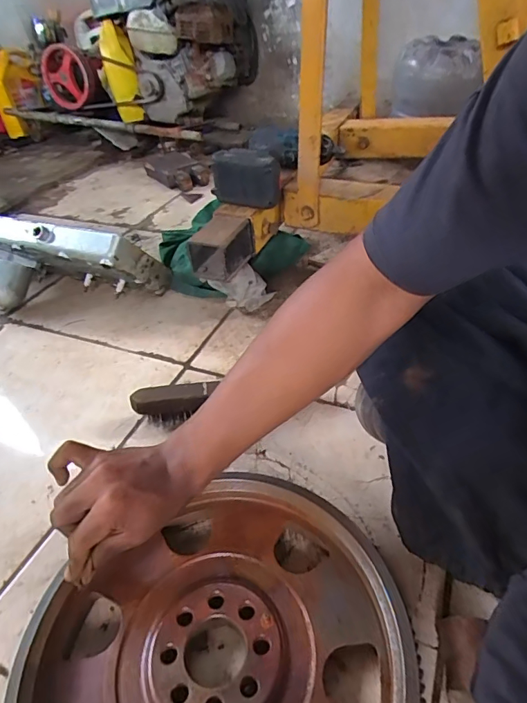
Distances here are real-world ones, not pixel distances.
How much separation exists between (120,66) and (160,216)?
0.568 metres

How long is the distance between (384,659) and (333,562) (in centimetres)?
8.3

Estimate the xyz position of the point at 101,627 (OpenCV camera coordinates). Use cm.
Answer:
(-15.0, 25.5, 41.0)

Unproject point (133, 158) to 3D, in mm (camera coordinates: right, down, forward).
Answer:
(-450, -667, 1528)

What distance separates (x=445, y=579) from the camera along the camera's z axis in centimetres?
41.7

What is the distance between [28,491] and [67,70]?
1.343m

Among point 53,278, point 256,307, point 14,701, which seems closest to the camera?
point 14,701

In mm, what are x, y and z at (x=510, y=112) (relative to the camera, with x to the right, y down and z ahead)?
(137, -133, 246)

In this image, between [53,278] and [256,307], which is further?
[53,278]

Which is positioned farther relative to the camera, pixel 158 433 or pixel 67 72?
pixel 67 72

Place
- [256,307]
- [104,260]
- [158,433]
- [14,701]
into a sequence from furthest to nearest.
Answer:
[256,307] > [104,260] > [158,433] > [14,701]

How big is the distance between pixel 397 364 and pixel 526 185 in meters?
0.214

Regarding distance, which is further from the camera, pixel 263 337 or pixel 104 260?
pixel 104 260

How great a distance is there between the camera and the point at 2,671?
389 mm

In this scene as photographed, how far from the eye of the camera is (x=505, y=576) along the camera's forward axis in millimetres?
354

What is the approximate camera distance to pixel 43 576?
450 millimetres

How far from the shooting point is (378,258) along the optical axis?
1.101 feet

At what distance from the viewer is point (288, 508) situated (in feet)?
1.501

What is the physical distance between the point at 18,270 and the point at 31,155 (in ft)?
3.334

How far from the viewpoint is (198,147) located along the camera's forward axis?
1.468m

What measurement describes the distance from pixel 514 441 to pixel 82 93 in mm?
1624

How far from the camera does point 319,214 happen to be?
76.6 centimetres

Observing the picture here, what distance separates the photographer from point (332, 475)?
1.704 feet
